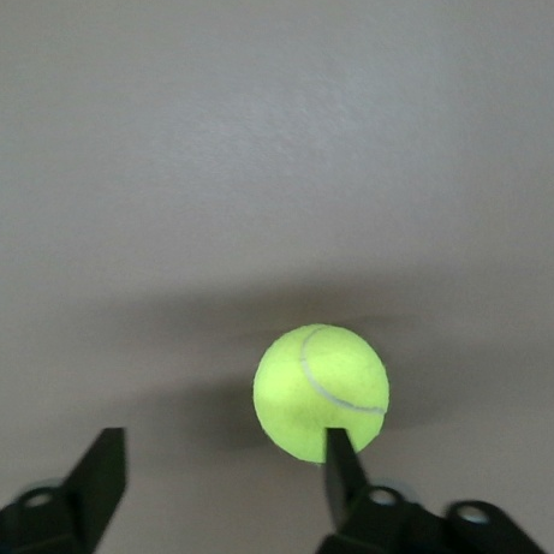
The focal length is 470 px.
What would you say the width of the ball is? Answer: 5.7 centimetres
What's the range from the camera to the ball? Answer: 18.3 centimetres
